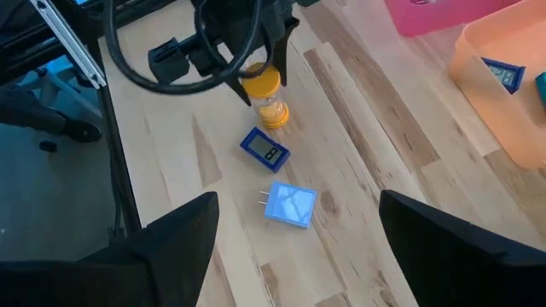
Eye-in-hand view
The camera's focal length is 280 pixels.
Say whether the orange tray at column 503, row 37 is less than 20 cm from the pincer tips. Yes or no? no
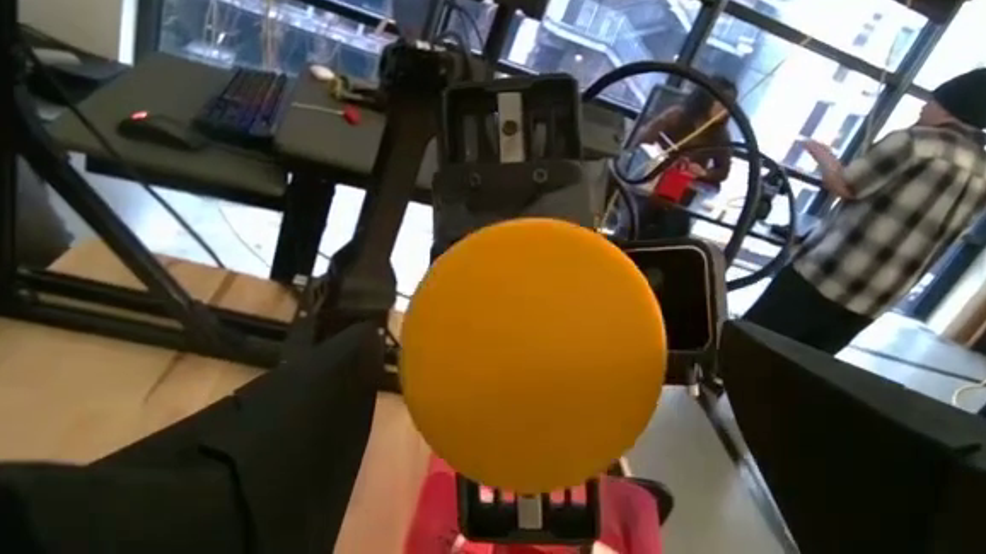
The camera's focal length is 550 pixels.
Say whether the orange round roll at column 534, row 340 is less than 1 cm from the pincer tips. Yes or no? no
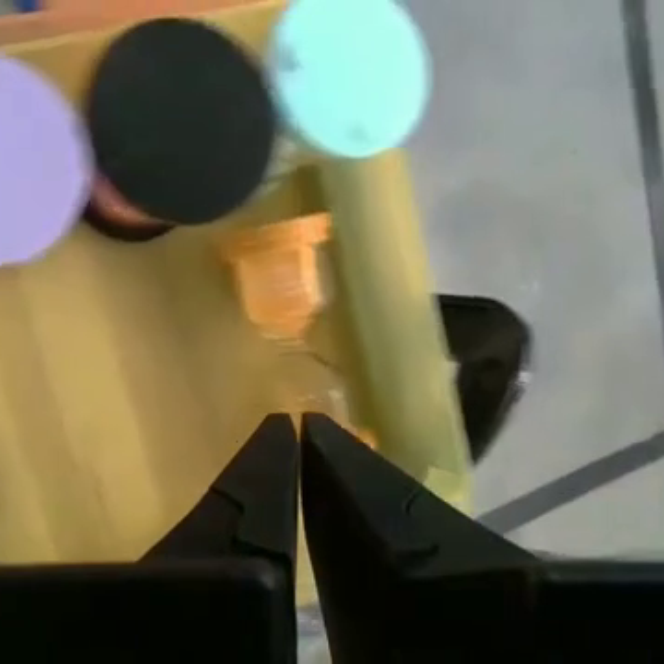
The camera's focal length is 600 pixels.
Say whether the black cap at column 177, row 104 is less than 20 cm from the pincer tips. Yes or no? yes
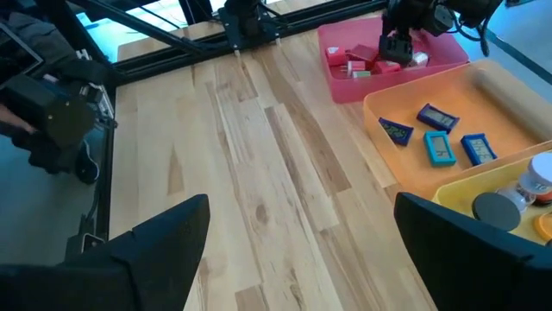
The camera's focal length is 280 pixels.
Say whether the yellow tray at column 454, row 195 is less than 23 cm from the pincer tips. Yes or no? no
